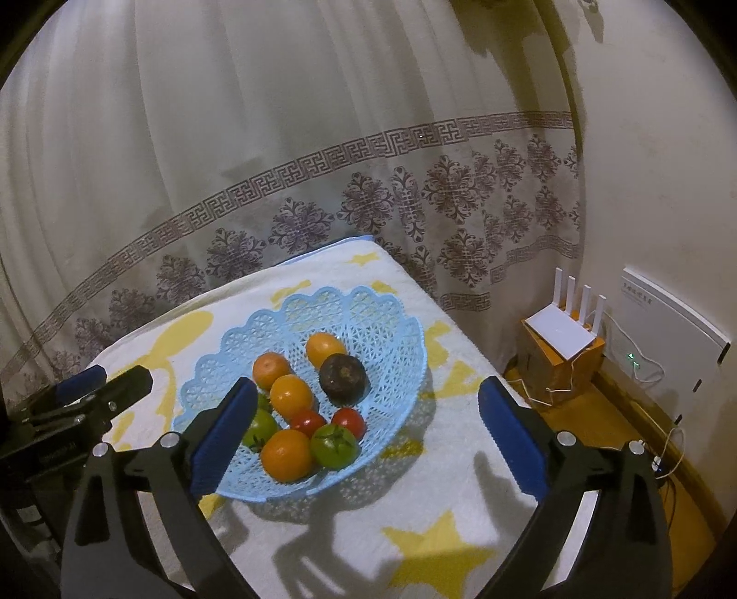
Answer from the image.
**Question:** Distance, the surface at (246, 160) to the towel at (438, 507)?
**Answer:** They're about 60.3 cm apart.

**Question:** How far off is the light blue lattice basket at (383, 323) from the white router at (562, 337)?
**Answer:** Roughly 77.3 cm.

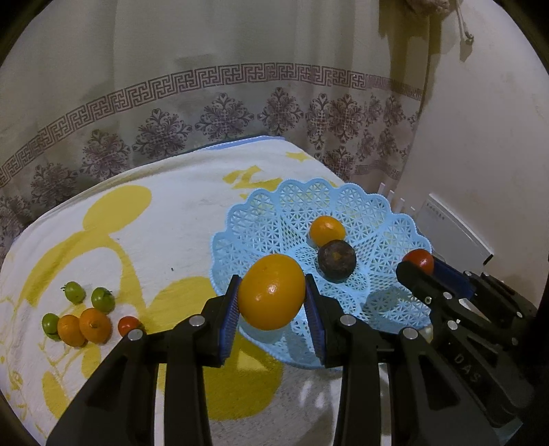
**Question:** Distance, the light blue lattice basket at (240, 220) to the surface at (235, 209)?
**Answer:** They're about 1.2 cm apart.

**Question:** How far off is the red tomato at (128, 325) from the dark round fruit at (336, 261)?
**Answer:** Roughly 21.9 cm.

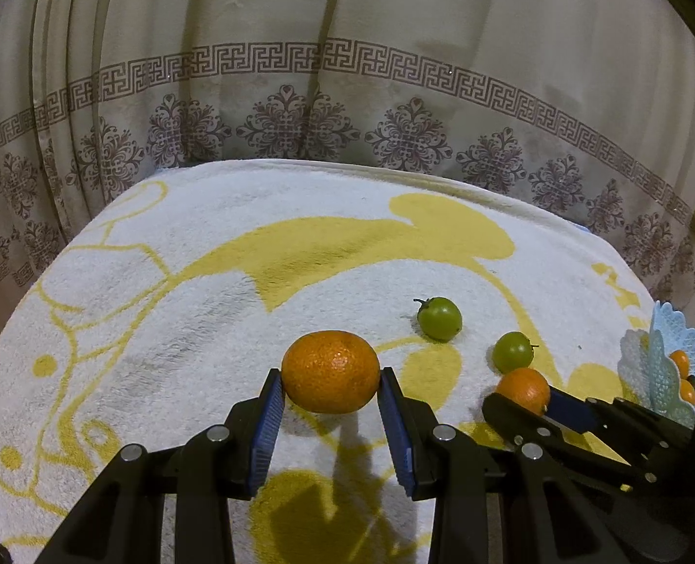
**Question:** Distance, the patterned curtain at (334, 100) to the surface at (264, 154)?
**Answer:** They're about 14.4 cm apart.

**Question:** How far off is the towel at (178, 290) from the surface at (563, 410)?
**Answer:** Roughly 26.7 cm.

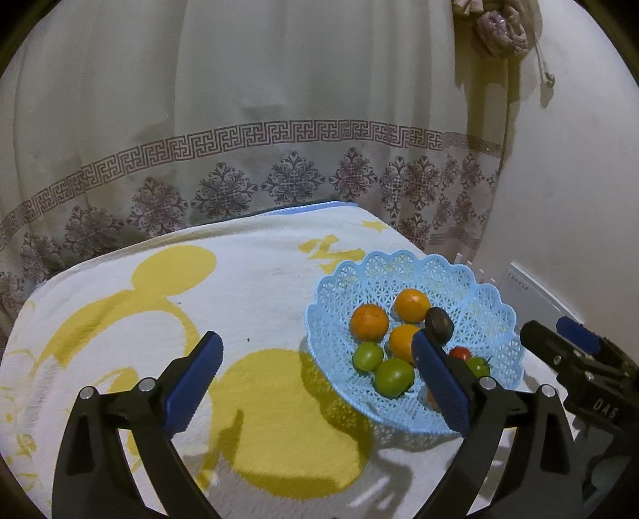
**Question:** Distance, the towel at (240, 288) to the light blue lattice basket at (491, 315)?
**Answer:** They're about 31.1 cm apart.

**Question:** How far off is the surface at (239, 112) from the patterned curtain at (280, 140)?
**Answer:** Roughly 10.8 cm.

